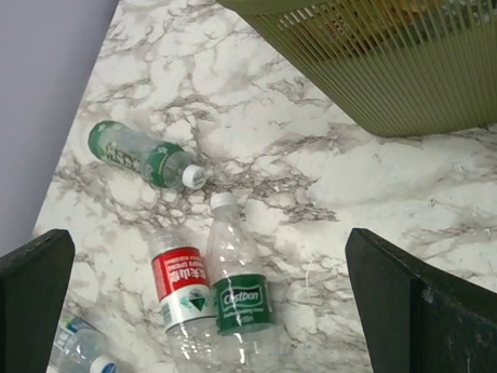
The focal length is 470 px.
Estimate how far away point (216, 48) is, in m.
0.73
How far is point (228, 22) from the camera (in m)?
0.73
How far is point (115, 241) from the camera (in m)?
0.72
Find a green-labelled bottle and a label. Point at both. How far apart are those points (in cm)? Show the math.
Green-labelled bottle: at (152, 158), depth ≈ 63.4 cm
Label: at (242, 298), depth ≈ 50.6 cm
Offset in the image plane ≈ 19.6 cm
Depth offset = 63.4 - 50.6 = 12.8 cm
Total distance = √(offset in the image plane² + depth offset²) = √(19.6² + 12.8²) = 23.4 cm
